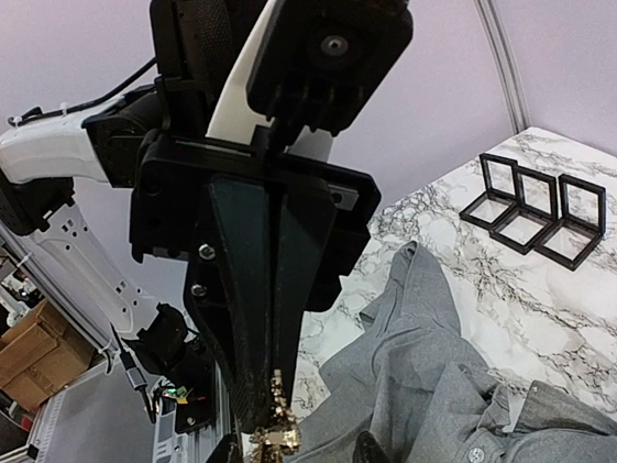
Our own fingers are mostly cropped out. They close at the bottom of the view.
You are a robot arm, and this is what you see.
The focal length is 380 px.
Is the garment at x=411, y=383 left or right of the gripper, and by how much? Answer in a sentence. With respect to the gripper tips, the lateral displacement of the garment at x=411, y=383 is 118 millimetres right.
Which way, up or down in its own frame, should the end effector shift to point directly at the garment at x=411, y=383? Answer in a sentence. For pointing at the garment at x=411, y=383, the required vertical shift in the gripper's own frame is down.
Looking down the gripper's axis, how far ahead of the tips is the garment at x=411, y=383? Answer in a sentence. The approach depth from the fingertips to the garment at x=411, y=383 is about 196 millimetres.
